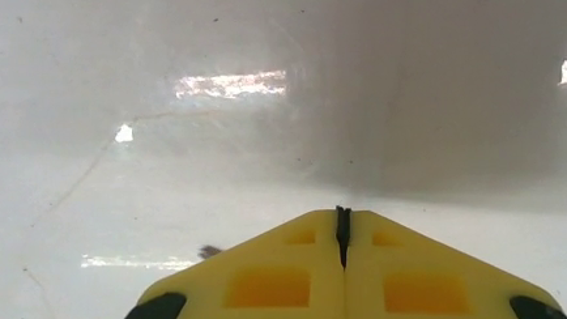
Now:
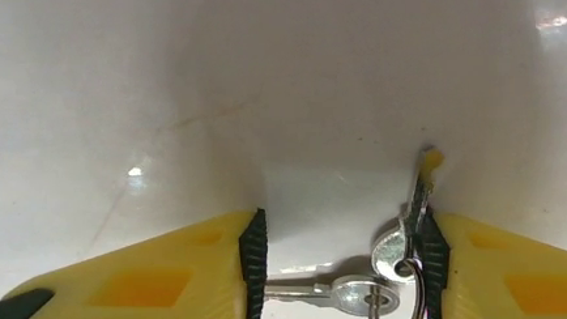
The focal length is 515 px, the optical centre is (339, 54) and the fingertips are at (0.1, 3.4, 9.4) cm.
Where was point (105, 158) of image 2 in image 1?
[87, 130]
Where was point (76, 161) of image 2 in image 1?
[64, 128]
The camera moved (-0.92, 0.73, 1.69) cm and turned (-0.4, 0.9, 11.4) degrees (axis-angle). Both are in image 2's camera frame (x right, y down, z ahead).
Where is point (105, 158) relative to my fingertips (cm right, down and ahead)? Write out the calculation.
Match in image 1: (87, 130)
Lens distortion: small
With the camera's turn undone = (87, 130) rotated by (0.4, -0.9, -11.4) degrees = (97, 176)
Parallax in y = 176 - 158 = 18 px
Pixels from centre = 176 - 54 = 122 px
Depth = (focal length * move down - pixels from centre * move ahead) / parallax = (515 * 0.73 - 122 * 1.69) / 18 = (375.95 - 206.18) / 18 = 169.77 / 18 = 9.4 cm
Right of the camera = (x - centre x) * depth / focal length = (105 - 339) * 9.4 / 515 = -4.3 cm
Down from the camera = (y - centre y) * depth / focal length = (158 - 54) * 9.4 / 515 = 1.9 cm
Offset = (right, down, depth) - fingertips = (-4.3, 1.9, 9.4) - (0.1, 3.4, 9.4) = (-4.4, -1.5, 0.0) cm
Is that point where the fingertips would close? maybe
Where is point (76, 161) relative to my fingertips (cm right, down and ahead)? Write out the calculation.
Match in image 1: (64, 128)
Lens distortion: small
With the camera's turn undone = (64, 128) rotated by (0.4, -0.9, -11.4) degrees = (74, 179)
Parallax in y = 179 - 161 = 18 px
Pixels from centre = 179 - 54 = 125 px
Depth = (focal length * move down - pixels from centre * move ahead) / parallax = (515 * 0.73 - 125 * 1.69) / 18 = (375.95 - 211.25) / 18 = 164.7 / 18 = 9.1 cm
Right of the camera = (x - centre x) * depth / focal length = (76 - 339) * 9.1 / 515 = -4.6 cm
Down from the camera = (y - centre y) * depth / focal length = (161 - 54) * 9.1 / 515 = 1.9 cm
Offset = (right, down, depth) - fingertips = (-4.6, 1.9, 9.1) - (0.1, 3.4, 9.4) = (-4.7, -1.5, -0.3) cm
Is that point where the fingertips would close? maybe
